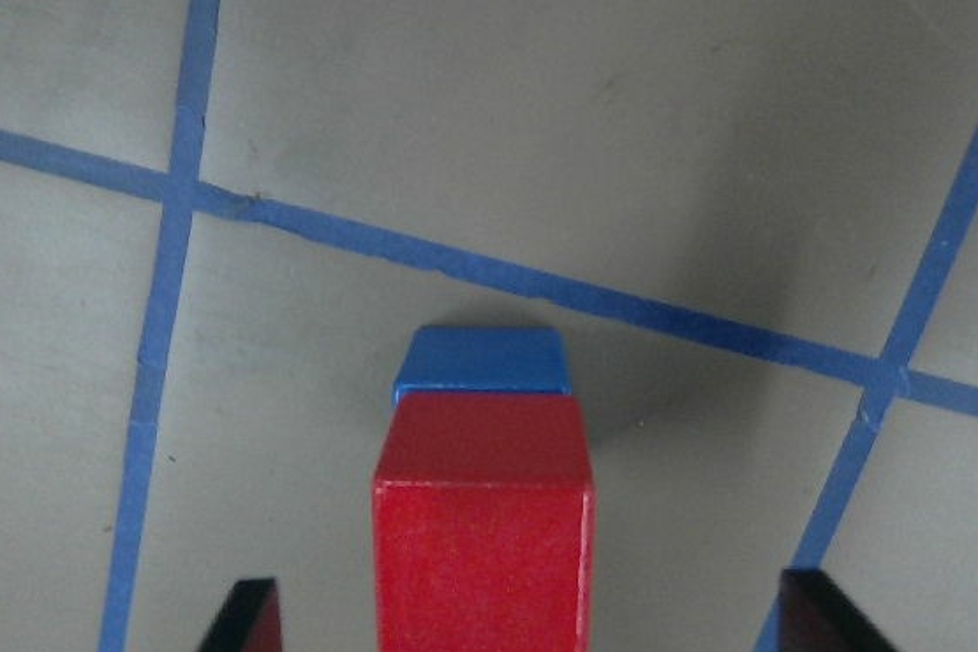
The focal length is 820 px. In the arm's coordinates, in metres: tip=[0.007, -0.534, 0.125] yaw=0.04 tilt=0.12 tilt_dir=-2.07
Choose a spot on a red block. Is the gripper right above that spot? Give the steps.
Red block: at (481, 480)
Spot straight below the gripper: (523, 532)
Error right in the picture ≈ -0.010 m
Error up in the picture ≈ 0.012 m
Picture right, in the arm's axes = (cos(yaw), sin(yaw)) = (cos(0.04), sin(0.04)) = (0.999, 0.040)
Picture up, in the arm's axes = (-sin(yaw), cos(yaw)) = (-0.040, 0.999)
Move = error right × picture right + error up × picture up = -0.010 × (0.999, 0.040) + 0.012 × (-0.040, 0.999) = (-0.010, 0.012) m
New position = tip + move = (0.007, -0.534) + (-0.010, 0.012) = (-0.003, -0.522) m
Length of the move = √((-0.010)² + 0.012²) = 0.016 m
Lined up (within 0.02 m)? 0.016 < 0.02, so yes
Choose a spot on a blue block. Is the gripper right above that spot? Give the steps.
Blue block: at (450, 358)
Spot straight below the gripper: (523, 532)
Error right in the picture ≈ -0.021 m
Error up in the picture ≈ 0.021 m
Picture right, in the arm's axes = (cos(yaw), sin(yaw)) = (cos(0.04), sin(0.04)) = (0.999, 0.040)
Picture up, in the arm's axes = (-sin(yaw), cos(yaw)) = (-0.040, 0.999)
Move = error right × picture right + error up × picture up = -0.021 × (0.999, 0.040) + 0.021 × (-0.040, 0.999) = (-0.022, 0.020) m
New position = tip + move = (0.007, -0.534) + (-0.022, 0.020) = (-0.015, -0.514) m
Length of the move = √((-0.022)² + 0.020²) = 0.030 m
Lined up (within 0.02 m)? 0.030 ≥ 0.02, so no
